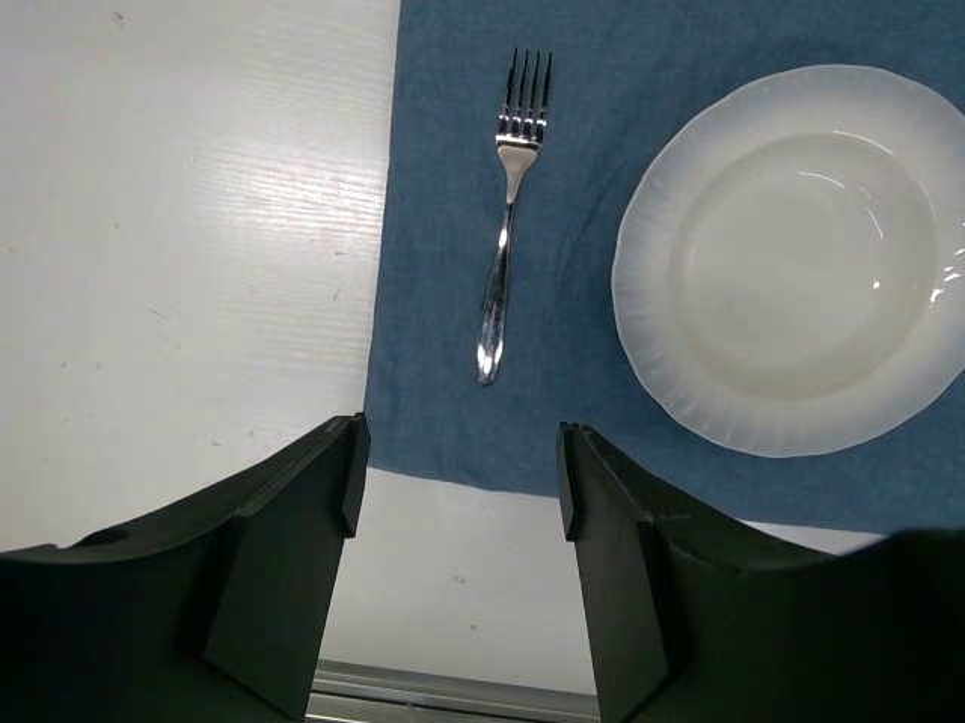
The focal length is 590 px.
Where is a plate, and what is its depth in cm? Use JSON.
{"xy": [789, 267], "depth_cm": 34.6}
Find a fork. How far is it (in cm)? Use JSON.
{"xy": [520, 128], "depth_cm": 33.5}
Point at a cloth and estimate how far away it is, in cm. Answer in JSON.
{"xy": [641, 64], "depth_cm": 32.5}
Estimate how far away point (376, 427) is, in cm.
37.5
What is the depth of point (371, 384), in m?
0.372
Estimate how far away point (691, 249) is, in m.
0.343
